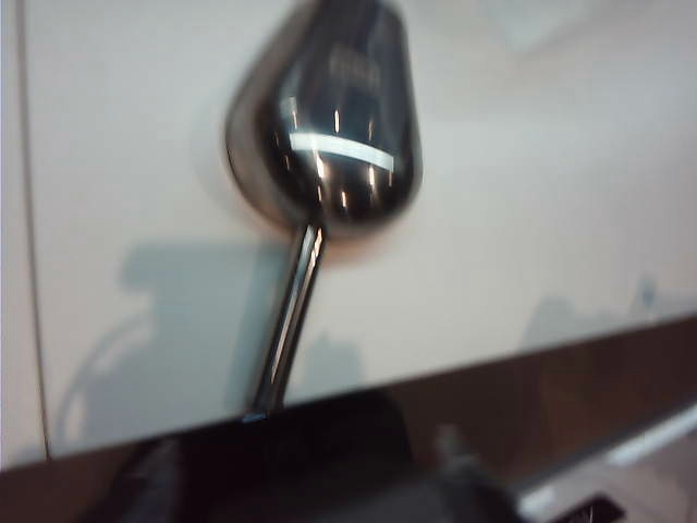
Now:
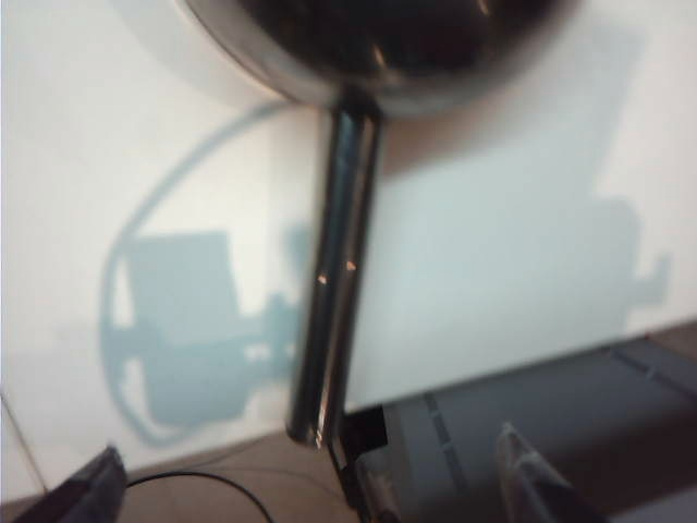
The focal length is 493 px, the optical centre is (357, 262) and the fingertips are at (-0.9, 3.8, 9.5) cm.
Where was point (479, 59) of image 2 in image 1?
[373, 213]
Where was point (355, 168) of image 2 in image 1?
[311, 256]
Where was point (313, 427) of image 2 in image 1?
[266, 396]
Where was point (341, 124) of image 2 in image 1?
[306, 234]
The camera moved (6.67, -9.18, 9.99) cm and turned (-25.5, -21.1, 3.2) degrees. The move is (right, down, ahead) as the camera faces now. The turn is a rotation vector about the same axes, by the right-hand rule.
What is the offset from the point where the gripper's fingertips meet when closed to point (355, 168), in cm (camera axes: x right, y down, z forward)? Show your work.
Match in image 1: (311, 256)
Lens distortion: small
Without the rotation = (311, 256) rotated by (25.5, 21.1, -3.2) degrees = (498, 9)
Parallax in y = 9 - 168 = -159 px
Pixels from centre = 9 - 262 = -253 px
Depth = (focal length * move down - pixels from centre * move ahead) / parallax = (493 * (-9.18) - (-253) * 9.99) / (-159) = (-4525.74 - (-2527.47)) / (-159) = -1998.27 / (-159) = 12.6 cm
Right of the camera = (x - centre x) * depth / focal length = (355 - 357) * 12.6 / 493 = -0.1 cm
Down from the camera = (y - centre y) * depth / focal length = (168 - 262) * 12.6 / 493 = -2.4 cm
Offset = (right, down, depth) - fingertips = (-0.1, -2.4, 12.6) - (-0.9, 3.8, 9.5) = (0.8, -6.2, 3.1) cm
Is that point where the fingertips would close? no
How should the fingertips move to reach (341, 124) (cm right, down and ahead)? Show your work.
Match in image 1: (306, 234)
Lens distortion: small
Without the rotation = (306, 234) rotated by (25.5, 21.1, -3.2) degrees = (491, -18)
Parallax in x = 491 - 341 = 150 px
Pixels from centre = 491 - 357 = 134 px
Depth = (focal length * move right - pixels from centre * move ahead) / parallax = (493 * 6.67 - 134 * 9.99) / 150 = (3288.31 - 1338.66) / 150 = 1949.65 / 150 = 13.0 cm
Right of the camera = (x - centre x) * depth / focal length = (341 - 357) * 13.0 / 493 = -0.4 cm
Down from the camera = (y - centre y) * depth / focal length = (124 - 262) * 13.0 / 493 = -3.6 cm
Offset = (right, down, depth) - fingertips = (-0.4, -3.6, 13.0) - (-0.9, 3.8, 9.5) = (0.5, -7.4, 3.5) cm
Is that point where the fingertips would close? no
